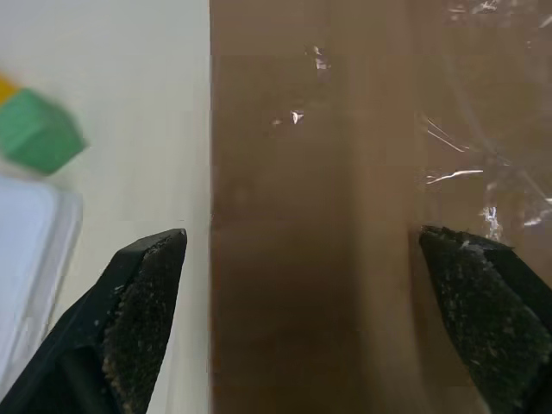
Query: Along the viewing direction, how far away is the spot at pixel <488, 266>? (in millimetres)
Result: 68mm
Query: What is the distance between the camera and the spot at pixel <136, 312>? (in millimetres)
Result: 69mm
Query: The spot at pixel <418, 144> is how far from the camera? (in millimetres)
Result: 104mm
Query: Check whether the distance from the camera to the spot at pixel <541, 197> is below 200mm. True or false?
Result: true
